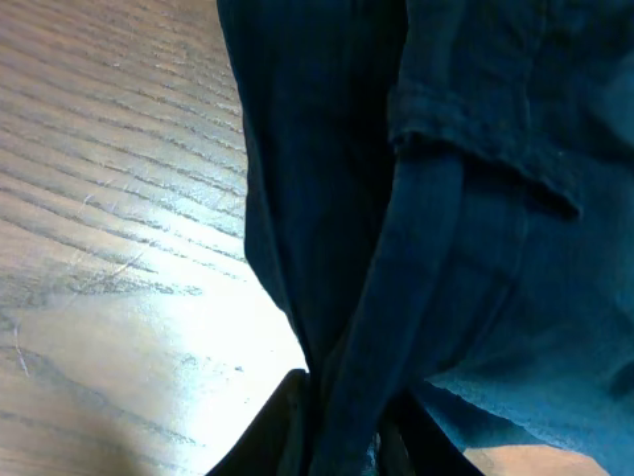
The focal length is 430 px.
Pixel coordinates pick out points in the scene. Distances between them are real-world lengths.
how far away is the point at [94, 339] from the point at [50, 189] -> 5.7 cm
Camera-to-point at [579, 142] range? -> 14.2 cm
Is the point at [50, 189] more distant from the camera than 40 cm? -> no
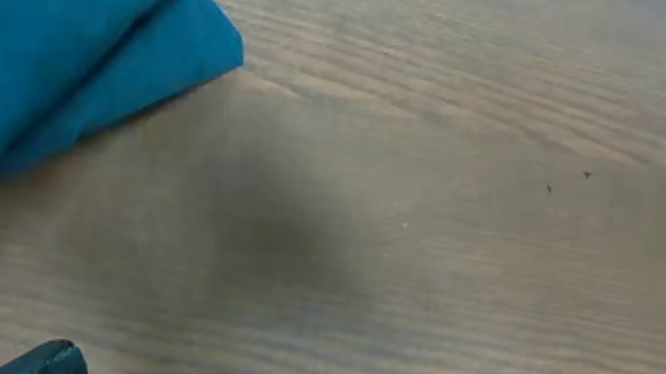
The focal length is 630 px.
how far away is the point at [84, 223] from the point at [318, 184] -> 13.4 cm
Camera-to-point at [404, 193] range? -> 40.8 cm
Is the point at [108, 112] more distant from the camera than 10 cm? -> yes
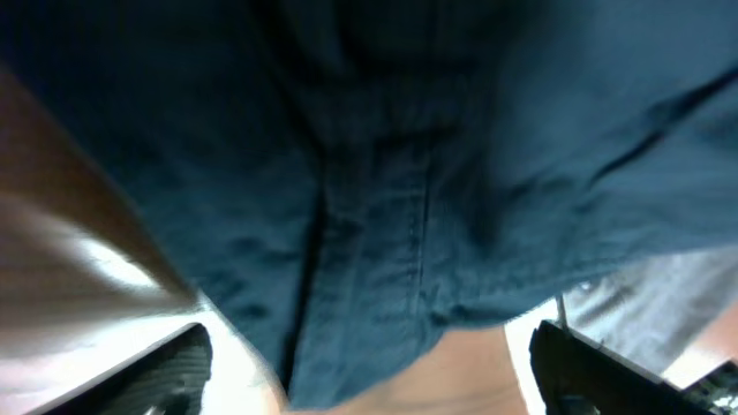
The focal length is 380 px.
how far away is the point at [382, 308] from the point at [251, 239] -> 5.8 cm
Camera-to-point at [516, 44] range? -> 11.6 cm
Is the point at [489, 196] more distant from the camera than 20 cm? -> no
